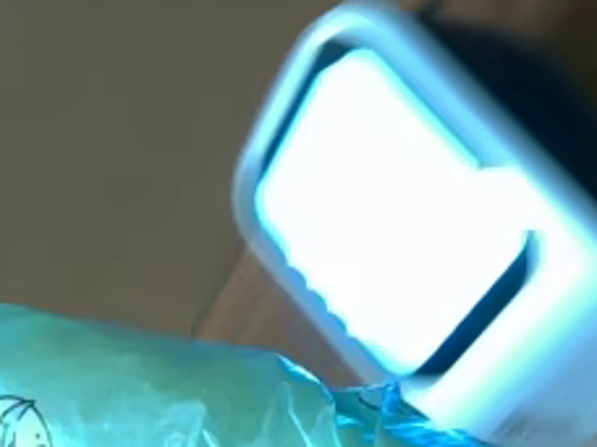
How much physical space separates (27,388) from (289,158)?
14.1 cm

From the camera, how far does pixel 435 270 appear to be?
0.219 metres

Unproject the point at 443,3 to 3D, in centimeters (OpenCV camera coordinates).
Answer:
(5.6, -8.4, 32.0)

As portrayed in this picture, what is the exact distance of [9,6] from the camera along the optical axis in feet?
0.979

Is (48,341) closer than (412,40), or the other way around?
(48,341)

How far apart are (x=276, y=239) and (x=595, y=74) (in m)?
0.113

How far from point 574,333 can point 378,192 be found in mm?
64

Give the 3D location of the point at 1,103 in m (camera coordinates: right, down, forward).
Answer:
(-0.106, -0.044, 0.329)

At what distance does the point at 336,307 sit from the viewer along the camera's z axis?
25.2 centimetres

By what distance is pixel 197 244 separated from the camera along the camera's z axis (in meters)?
0.441

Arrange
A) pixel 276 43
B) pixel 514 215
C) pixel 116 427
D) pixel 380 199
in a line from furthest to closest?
pixel 276 43
pixel 380 199
pixel 514 215
pixel 116 427

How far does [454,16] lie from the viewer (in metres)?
0.316

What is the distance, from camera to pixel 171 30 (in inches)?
12.90

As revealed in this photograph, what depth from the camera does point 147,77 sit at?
1.124ft

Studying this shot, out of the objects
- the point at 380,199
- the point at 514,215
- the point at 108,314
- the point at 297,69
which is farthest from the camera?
the point at 108,314

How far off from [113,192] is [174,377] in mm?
284

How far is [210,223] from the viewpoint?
43.0cm

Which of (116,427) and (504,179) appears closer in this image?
(116,427)

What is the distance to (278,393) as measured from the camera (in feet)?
0.355

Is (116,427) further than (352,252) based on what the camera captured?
No

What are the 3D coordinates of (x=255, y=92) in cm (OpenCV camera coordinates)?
(-1.7, -5.6, 36.9)

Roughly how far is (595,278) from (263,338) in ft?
0.888

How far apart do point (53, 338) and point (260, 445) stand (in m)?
0.035
